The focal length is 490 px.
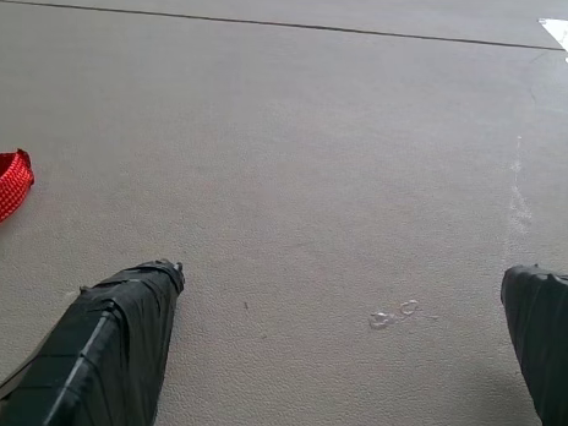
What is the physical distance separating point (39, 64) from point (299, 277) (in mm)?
138

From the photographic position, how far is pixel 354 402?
0.304 ft

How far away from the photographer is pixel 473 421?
8.9cm

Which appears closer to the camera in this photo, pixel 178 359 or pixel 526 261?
pixel 178 359

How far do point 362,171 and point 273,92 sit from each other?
0.054 metres

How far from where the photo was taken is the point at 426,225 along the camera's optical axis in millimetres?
131

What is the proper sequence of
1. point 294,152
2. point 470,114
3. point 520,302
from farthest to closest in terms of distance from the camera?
point 470,114 → point 294,152 → point 520,302

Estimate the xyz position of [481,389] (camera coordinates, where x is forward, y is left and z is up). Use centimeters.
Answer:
(9.5, -4.0, -3.6)

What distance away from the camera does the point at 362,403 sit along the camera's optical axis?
0.302 feet

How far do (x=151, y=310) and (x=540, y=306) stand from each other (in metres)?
0.068

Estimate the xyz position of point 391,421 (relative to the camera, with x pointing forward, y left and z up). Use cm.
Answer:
(8.9, -2.0, -3.9)

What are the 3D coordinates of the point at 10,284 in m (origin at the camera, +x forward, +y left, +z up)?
(0.109, 0.062, -0.016)

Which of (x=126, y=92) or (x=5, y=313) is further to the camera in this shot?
(x=126, y=92)

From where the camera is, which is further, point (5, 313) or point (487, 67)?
point (487, 67)

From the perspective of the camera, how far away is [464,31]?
0.241 meters

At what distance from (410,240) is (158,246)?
0.065 metres

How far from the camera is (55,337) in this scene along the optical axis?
0.064m

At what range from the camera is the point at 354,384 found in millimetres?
96

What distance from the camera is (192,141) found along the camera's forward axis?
155 mm

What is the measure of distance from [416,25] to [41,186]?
7.50 inches

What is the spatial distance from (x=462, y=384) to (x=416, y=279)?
2.8 centimetres

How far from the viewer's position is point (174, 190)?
137 millimetres

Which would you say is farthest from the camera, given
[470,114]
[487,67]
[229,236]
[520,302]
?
[487,67]
